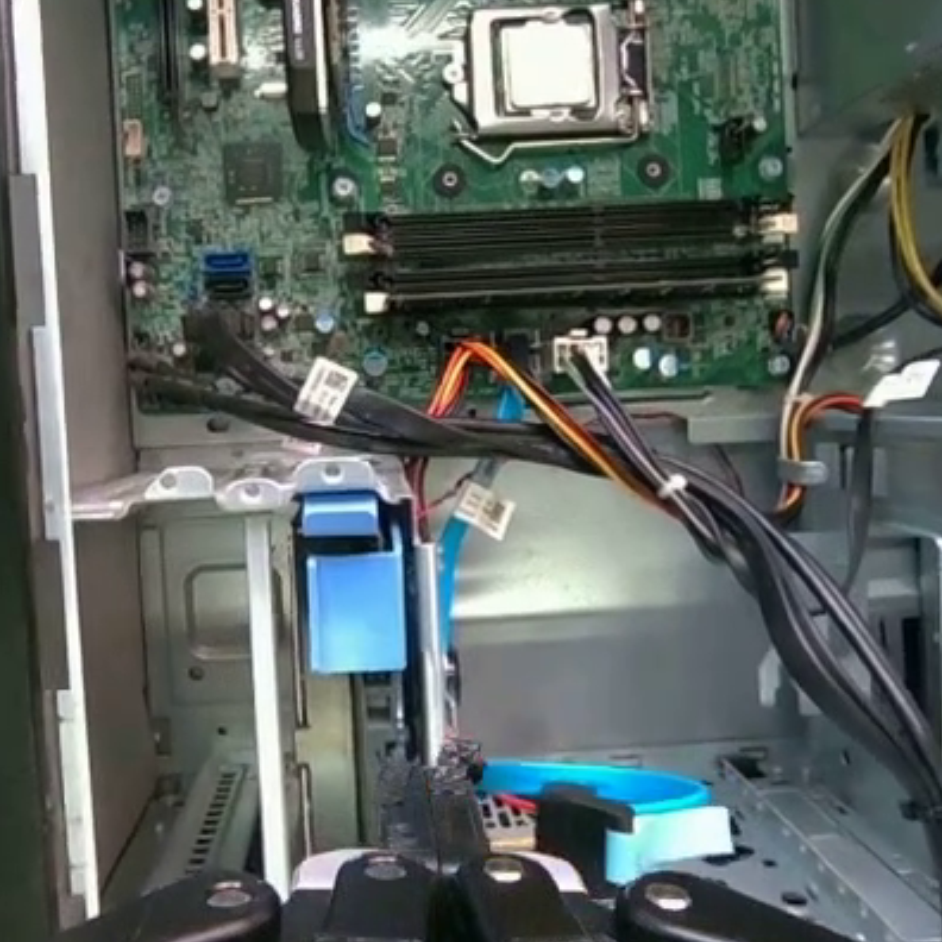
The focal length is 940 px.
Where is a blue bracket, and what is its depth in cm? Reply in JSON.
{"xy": [355, 579], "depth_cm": 20.7}
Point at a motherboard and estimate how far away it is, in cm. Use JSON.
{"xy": [446, 101], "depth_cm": 34.1}
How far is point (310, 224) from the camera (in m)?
0.341
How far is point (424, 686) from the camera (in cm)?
21.9
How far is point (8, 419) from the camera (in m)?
0.188
